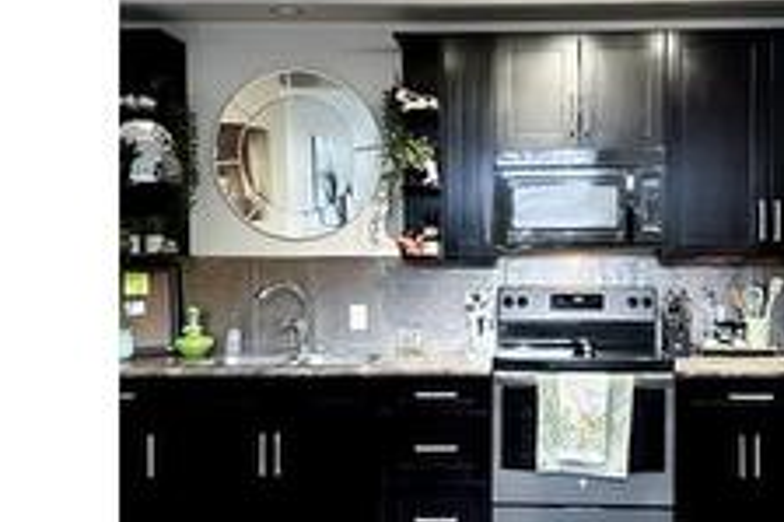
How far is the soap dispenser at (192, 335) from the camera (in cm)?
544.5
